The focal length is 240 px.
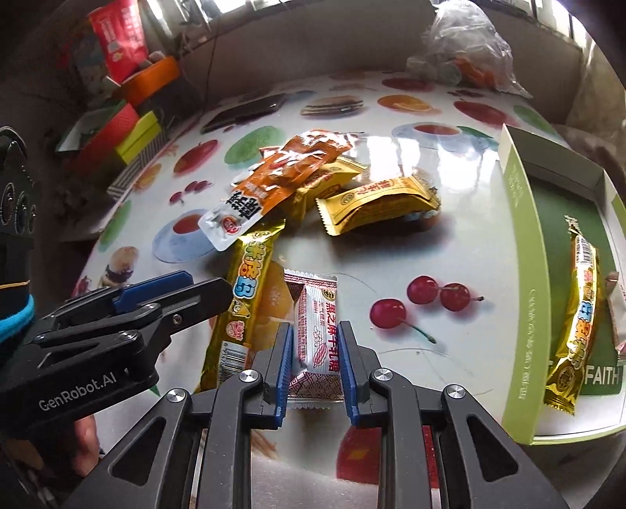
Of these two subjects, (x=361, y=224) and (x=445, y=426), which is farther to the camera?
(x=361, y=224)

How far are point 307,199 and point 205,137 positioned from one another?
1.056ft

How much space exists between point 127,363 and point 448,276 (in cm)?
16.1

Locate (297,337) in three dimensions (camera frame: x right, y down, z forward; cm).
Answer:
(-0.7, 3.4, 11.2)

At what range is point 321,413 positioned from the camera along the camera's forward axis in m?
0.111

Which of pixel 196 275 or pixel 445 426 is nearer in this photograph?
pixel 445 426

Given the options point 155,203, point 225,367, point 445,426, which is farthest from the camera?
point 155,203

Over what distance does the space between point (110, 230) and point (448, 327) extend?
1.531 ft

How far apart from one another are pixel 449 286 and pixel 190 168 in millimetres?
349

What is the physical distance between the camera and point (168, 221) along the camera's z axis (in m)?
0.241

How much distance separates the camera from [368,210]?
0.151 metres

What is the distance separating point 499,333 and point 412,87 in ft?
1.285

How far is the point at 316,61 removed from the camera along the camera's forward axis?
0.413 metres

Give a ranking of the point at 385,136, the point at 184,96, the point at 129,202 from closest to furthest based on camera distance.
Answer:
the point at 385,136 → the point at 129,202 → the point at 184,96

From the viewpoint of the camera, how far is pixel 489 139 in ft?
0.611

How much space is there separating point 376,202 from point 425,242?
0.139ft

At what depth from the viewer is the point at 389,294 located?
13.5cm

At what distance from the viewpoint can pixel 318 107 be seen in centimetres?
30.3

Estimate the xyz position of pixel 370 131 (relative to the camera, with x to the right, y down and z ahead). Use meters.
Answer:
(0.065, -0.150, 0.232)

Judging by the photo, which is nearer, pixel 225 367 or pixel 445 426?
pixel 445 426

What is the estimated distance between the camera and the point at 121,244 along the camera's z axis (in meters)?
0.258

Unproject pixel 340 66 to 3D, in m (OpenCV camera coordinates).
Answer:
(0.066, -0.462, 0.413)

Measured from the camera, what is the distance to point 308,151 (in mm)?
190
